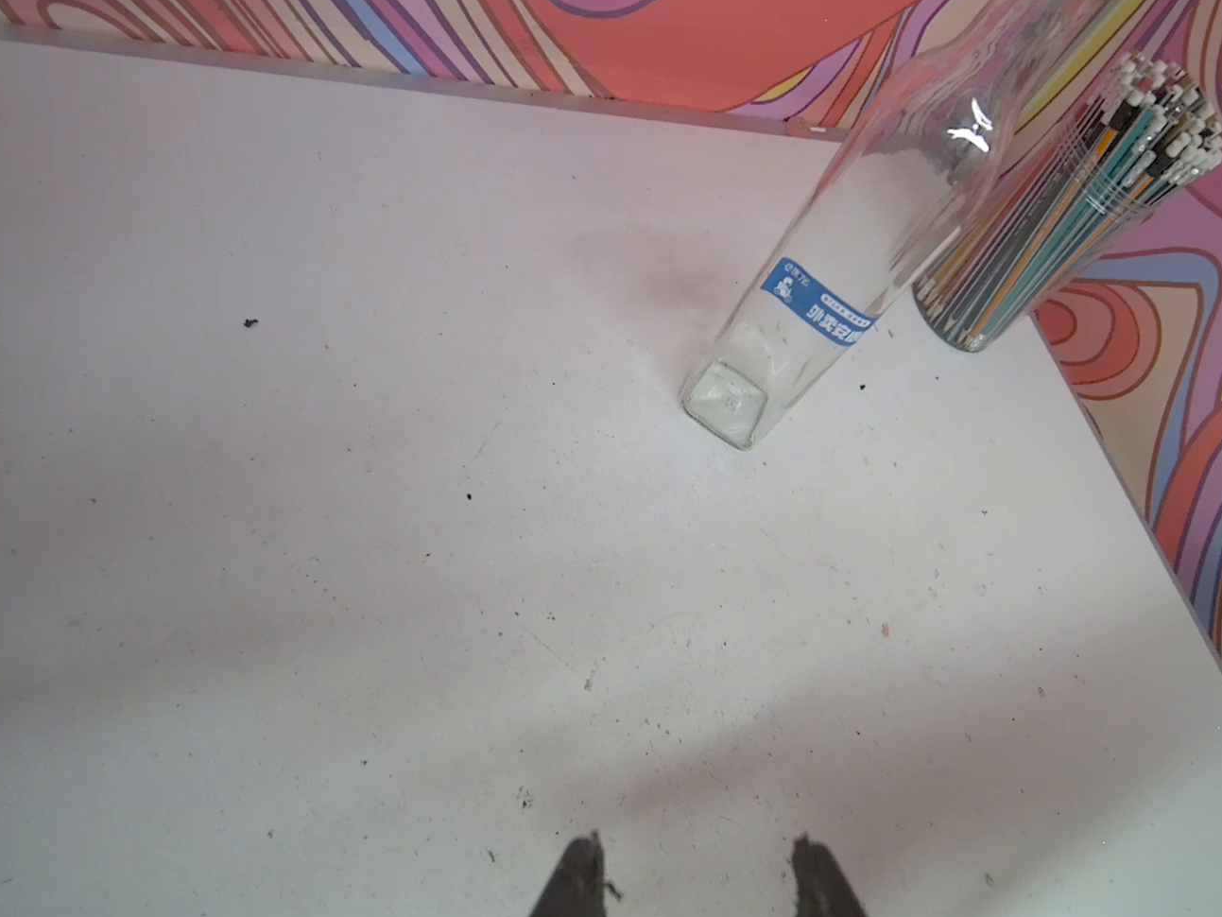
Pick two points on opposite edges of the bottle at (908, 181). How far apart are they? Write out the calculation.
Actual size: about 5.7 cm
Endpoints: (847, 139), (967, 222)
Size in the image = sqrt((967 - 847)^2 + (222 - 139)^2) = 146 px
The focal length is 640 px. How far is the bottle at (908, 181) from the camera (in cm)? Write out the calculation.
Distance from the camera = focal length * actual size / size in the image = 640 * 5.7 / 146 = 25.0 cm
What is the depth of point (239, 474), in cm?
27.1
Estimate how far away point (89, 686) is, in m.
0.226
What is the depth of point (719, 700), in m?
0.322
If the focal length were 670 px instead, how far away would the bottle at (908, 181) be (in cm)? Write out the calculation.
Distance from the camera = focal length * actual size / size in the image = 670 * 5.7 / 146 = 26.2 cm
